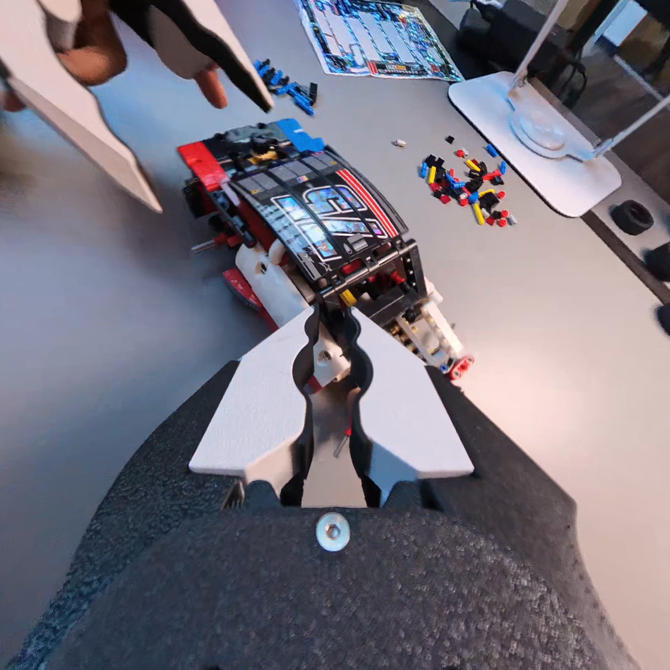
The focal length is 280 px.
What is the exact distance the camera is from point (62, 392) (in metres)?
0.159

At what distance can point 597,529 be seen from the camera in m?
0.202

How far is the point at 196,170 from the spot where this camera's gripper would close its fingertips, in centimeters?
12.1

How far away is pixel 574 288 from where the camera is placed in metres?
0.285

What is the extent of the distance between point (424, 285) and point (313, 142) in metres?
0.127

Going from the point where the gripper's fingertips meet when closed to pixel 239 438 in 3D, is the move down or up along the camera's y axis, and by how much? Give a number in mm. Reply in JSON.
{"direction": "down", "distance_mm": 40}

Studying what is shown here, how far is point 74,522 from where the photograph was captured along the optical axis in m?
0.141

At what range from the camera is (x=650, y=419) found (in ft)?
0.815

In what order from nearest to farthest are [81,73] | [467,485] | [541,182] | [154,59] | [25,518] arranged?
[467,485] → [25,518] → [81,73] → [154,59] → [541,182]

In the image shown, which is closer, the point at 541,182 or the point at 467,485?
the point at 467,485

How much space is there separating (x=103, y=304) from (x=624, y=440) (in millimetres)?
407

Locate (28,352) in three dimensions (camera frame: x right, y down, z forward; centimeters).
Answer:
(-17.6, 1.0, 16.1)

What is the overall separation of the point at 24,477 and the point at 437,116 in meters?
0.474

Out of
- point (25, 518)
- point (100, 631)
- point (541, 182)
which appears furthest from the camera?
point (541, 182)

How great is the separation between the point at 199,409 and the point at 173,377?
116 millimetres

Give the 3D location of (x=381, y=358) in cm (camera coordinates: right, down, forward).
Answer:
(1.6, 0.8, 9.8)

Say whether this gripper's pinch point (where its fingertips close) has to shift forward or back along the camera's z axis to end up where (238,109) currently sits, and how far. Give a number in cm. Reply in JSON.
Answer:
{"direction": "forward", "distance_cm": 11.2}

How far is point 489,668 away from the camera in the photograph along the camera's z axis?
37 millimetres

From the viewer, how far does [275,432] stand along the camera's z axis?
0.072m

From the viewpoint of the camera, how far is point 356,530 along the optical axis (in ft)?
0.164

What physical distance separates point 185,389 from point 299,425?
13.1 centimetres

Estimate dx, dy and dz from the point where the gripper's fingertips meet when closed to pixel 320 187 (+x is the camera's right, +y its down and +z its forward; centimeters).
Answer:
(-0.9, -7.1, 1.0)

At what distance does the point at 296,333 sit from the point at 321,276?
43 mm

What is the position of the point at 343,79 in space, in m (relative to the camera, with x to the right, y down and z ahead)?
(0.010, -0.289, 0.318)

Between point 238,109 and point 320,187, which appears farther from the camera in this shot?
point 238,109

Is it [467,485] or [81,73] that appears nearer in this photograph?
[467,485]

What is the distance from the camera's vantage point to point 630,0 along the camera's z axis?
2.193 metres
